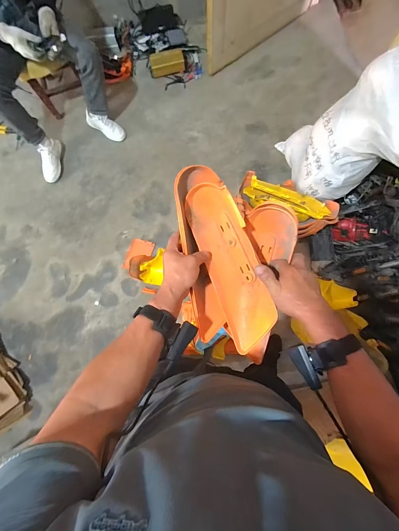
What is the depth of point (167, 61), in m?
1.473
